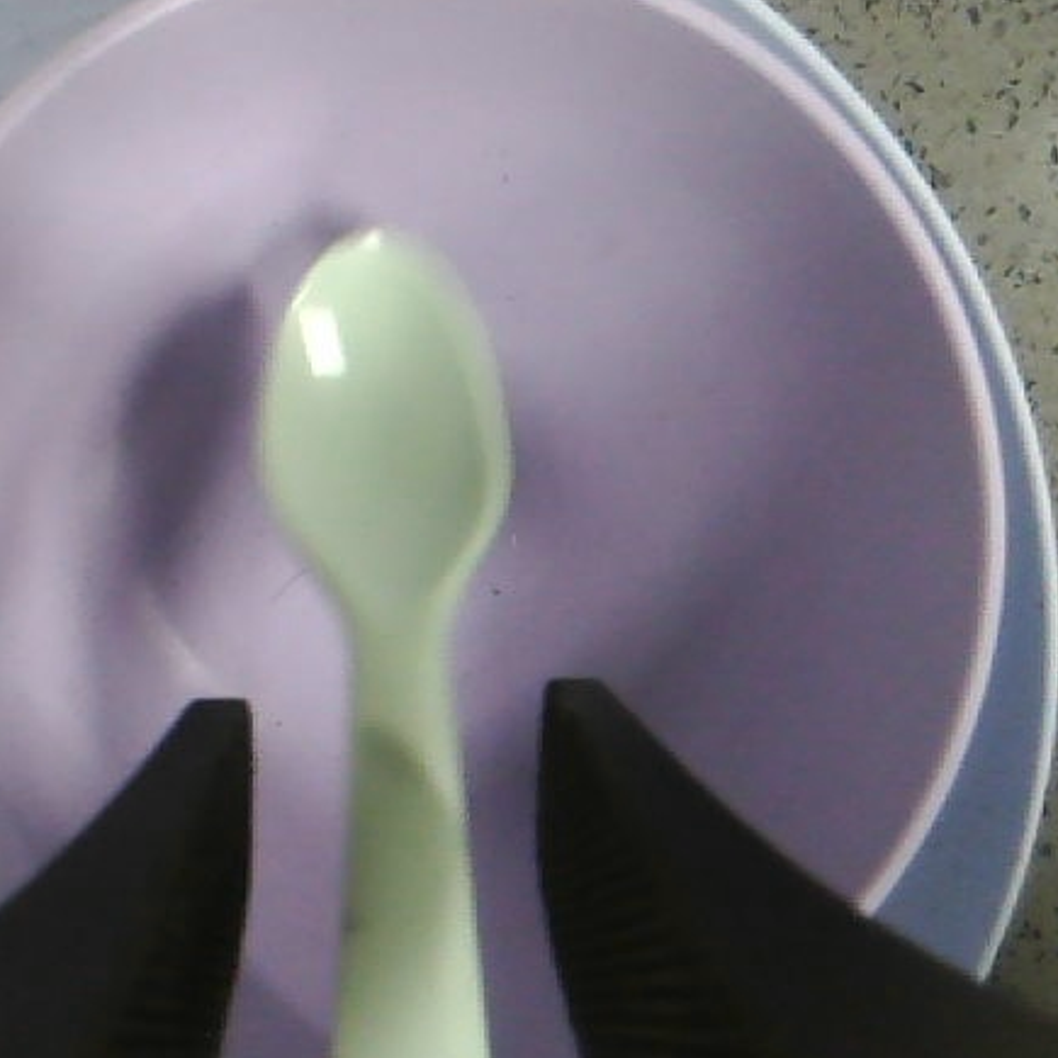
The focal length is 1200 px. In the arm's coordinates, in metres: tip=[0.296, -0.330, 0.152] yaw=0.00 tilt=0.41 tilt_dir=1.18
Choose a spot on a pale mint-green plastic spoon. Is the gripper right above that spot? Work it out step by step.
Pale mint-green plastic spoon: at (383, 402)
Spot straight below the gripper: (357, 717)
Gap right in the picture: about 0.008 m
Gap up in the picture: about 0.038 m
Picture right, in the arm's axes = (cos(yaw), sin(yaw)) = (cos(0.00), sin(0.00)) = (1.000, 0.000)
Picture up, in the arm's axes = (-sin(yaw), cos(yaw)) = (0.000, 1.000)
Move = gap right * picture right + gap up * picture up = 0.008 * (1.000, 0.000) + 0.038 * (0.000, 1.000) = (0.008, 0.038) m
Target = tip + move = (0.296, -0.330) + (0.008, 0.038) = (0.304, -0.292) m
Distance to move = sqrt(0.008^2 + 0.038^2) = 0.039 m
Lined up (within 0.02 m)? 0.039 >= 0.02, so no
